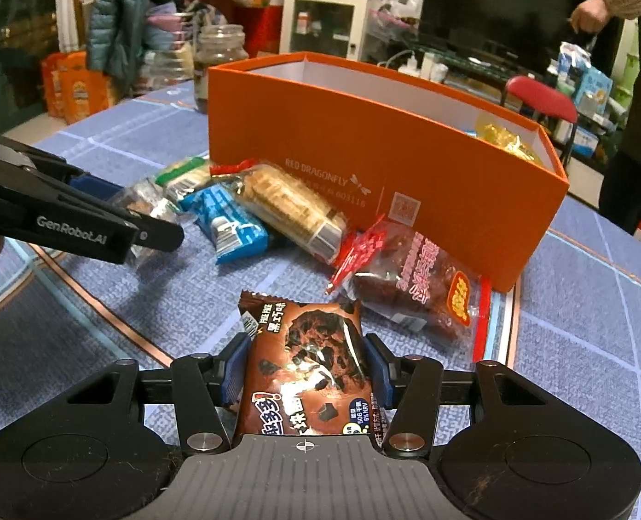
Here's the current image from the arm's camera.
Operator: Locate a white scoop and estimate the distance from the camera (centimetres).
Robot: White scoop not found
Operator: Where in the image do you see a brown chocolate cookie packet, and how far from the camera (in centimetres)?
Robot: (x=303, y=364), 12.1 cm
